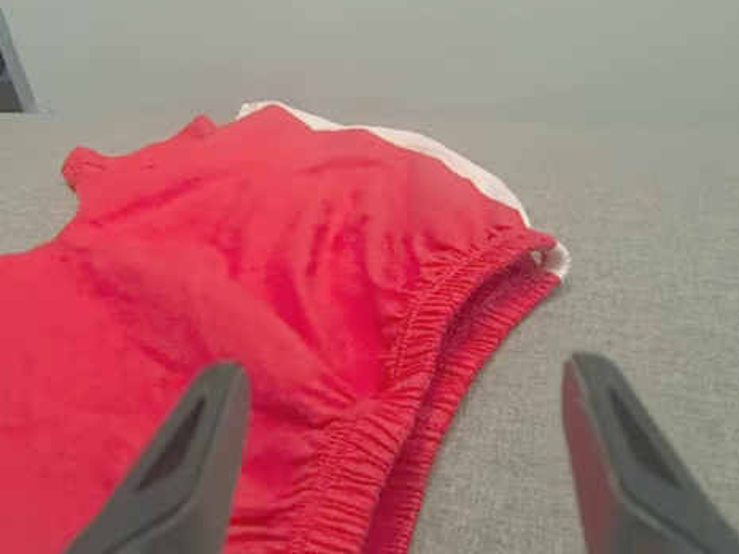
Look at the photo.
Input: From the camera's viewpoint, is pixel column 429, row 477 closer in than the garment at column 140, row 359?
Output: yes
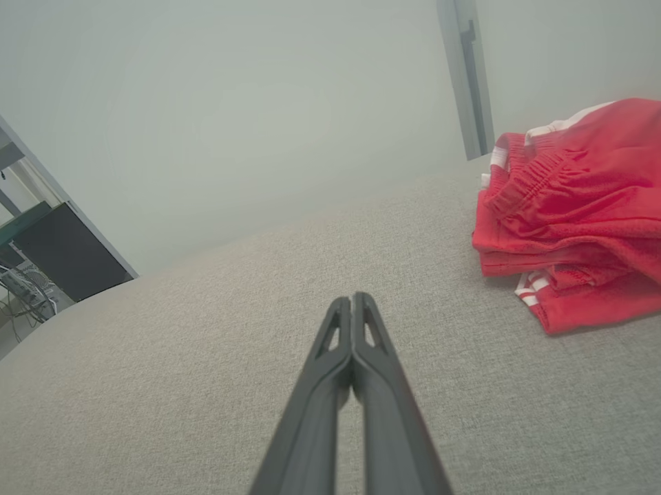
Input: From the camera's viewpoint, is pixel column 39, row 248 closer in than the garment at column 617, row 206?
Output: no
